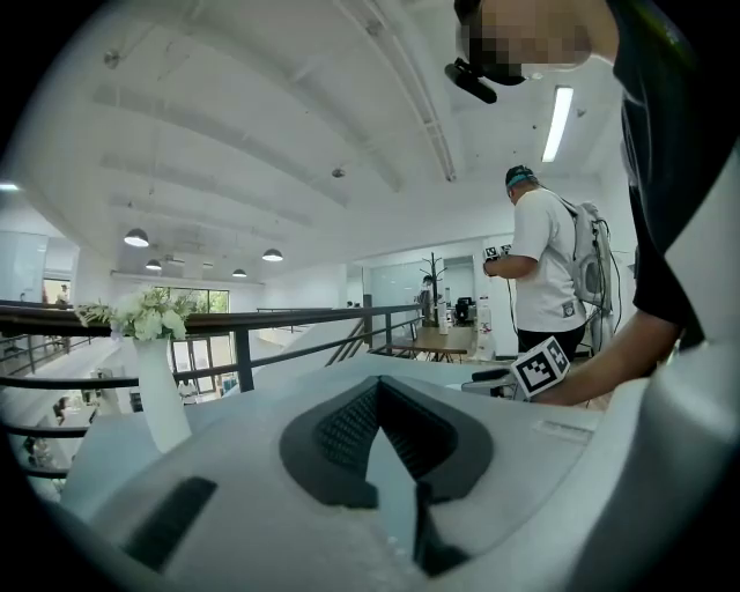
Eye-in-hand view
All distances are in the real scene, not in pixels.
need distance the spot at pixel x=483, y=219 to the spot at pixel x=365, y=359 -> 349 centimeters
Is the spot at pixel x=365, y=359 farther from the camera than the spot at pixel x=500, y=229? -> no
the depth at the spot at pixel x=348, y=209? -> 463 centimeters
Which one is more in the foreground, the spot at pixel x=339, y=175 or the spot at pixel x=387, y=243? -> the spot at pixel x=339, y=175
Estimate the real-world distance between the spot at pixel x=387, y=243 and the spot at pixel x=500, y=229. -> 241 centimeters
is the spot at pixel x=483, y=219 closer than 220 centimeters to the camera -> no
